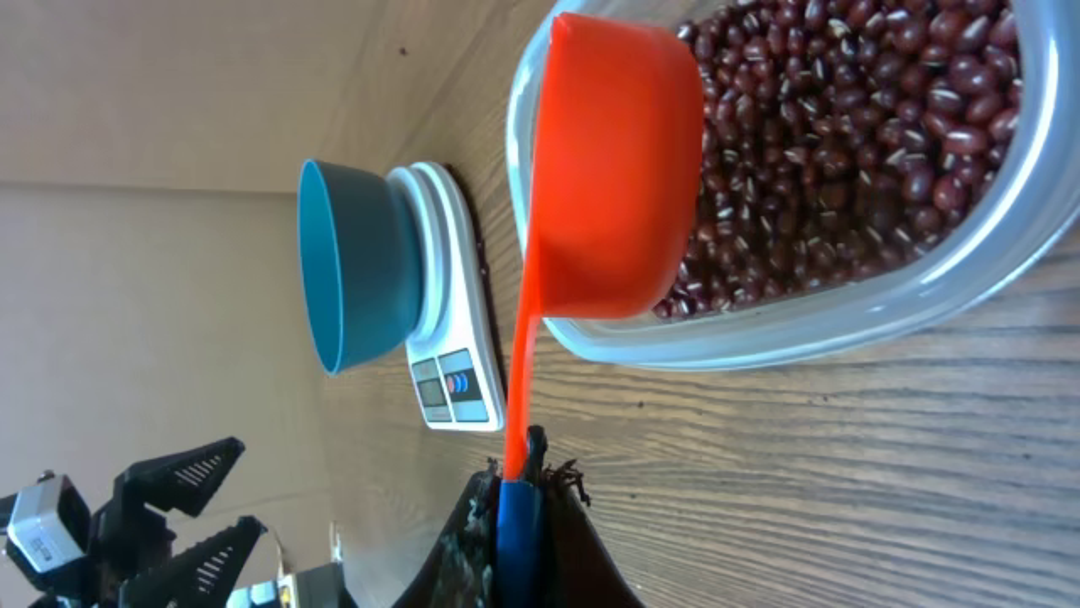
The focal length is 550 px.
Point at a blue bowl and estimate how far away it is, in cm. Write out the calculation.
Pixel: (361, 269)
Endpoints: (348, 167), (373, 356)
Size in the image = sqrt((373 - 348)**2 + (356 - 167)**2) = 191 px
Real size ~ 13.7 cm
Distance = focal length * real size / size in the image = 550 * 13.7 / 191 = 39.5 cm
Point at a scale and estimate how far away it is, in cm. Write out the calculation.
Pixel: (448, 345)
Endpoints: (417, 163), (466, 430)
Size in the image = sqrt((466 - 417)**2 + (430 - 163)**2) = 271 px
Real size ~ 21.2 cm
Distance = focal length * real size / size in the image = 550 * 21.2 / 271 = 43.0 cm
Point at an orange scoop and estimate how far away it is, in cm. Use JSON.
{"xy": [620, 115], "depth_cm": 9.6}
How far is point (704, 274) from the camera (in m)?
0.172
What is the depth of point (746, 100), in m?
0.158
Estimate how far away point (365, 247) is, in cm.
36.8
